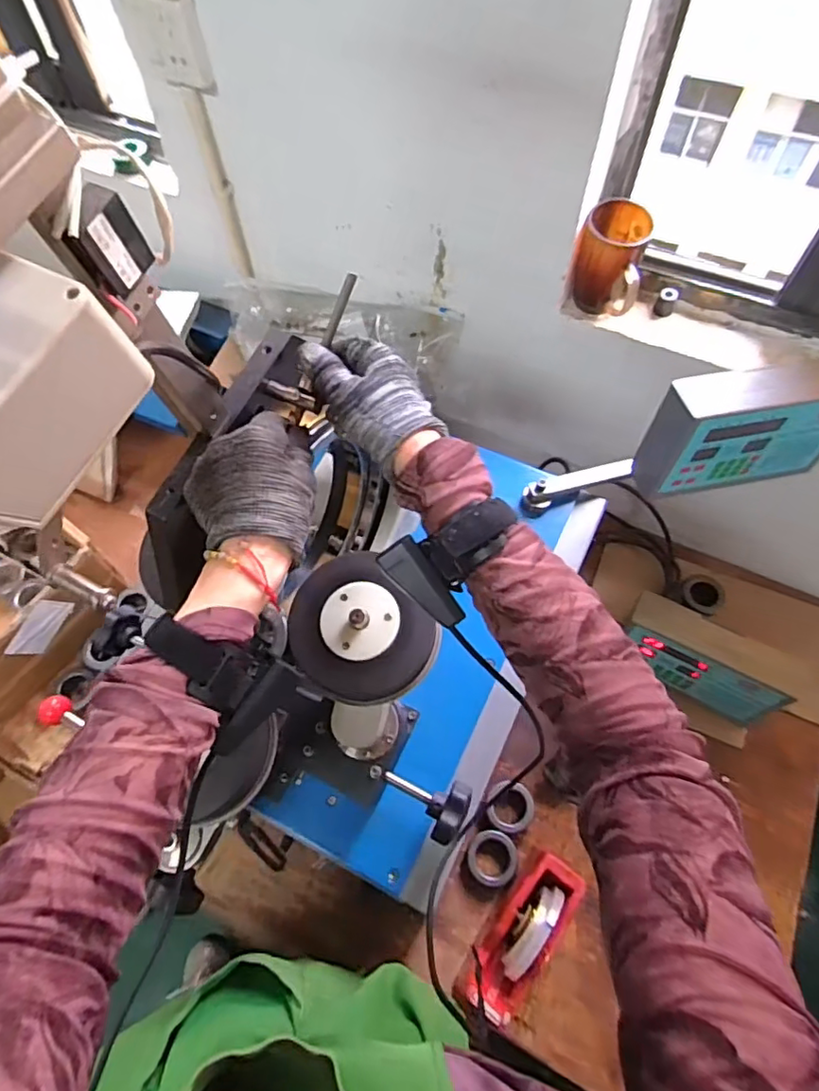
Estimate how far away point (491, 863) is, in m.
0.779
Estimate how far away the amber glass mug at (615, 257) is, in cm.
73.2
